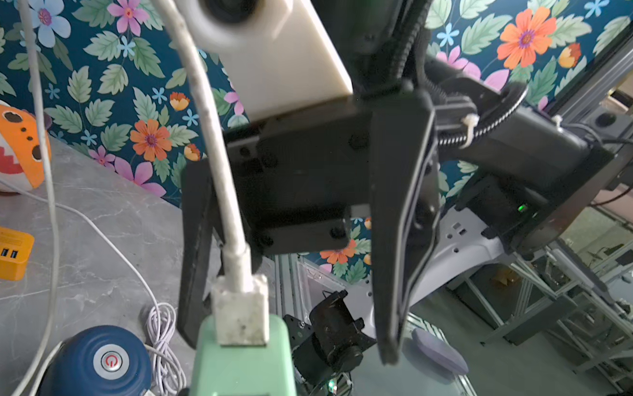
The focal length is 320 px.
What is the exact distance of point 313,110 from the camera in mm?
147

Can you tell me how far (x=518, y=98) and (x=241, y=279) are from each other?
282 mm

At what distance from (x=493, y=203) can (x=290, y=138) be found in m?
0.354

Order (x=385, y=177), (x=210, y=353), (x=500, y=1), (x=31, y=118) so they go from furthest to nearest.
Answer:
(x=500, y=1) → (x=31, y=118) → (x=385, y=177) → (x=210, y=353)

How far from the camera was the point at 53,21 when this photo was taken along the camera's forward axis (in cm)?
52.1

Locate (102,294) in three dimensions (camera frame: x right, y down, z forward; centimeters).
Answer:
(-29.5, 12.5, 38.9)

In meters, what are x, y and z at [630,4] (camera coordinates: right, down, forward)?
(0.504, -0.297, 0.686)

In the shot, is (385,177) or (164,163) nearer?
(385,177)

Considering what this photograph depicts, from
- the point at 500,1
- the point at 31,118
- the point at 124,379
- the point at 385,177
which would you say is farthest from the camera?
the point at 500,1

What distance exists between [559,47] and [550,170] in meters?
0.460

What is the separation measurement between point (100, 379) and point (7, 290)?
21.2 cm

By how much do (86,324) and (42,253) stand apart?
0.120 m

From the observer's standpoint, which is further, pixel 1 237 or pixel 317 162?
pixel 1 237

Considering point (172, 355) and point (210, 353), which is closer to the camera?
point (210, 353)

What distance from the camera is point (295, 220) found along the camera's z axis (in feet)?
0.544

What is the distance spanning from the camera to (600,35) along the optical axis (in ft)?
2.303

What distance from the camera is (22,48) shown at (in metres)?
0.519

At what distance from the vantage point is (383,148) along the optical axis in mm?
121

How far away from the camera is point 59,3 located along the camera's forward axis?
51.3 centimetres

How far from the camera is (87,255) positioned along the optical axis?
0.418 metres

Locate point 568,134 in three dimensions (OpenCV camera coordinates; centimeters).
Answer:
(21.7, -5.1, 34.7)

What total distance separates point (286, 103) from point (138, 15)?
1.877ft

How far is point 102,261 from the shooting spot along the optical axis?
429 millimetres
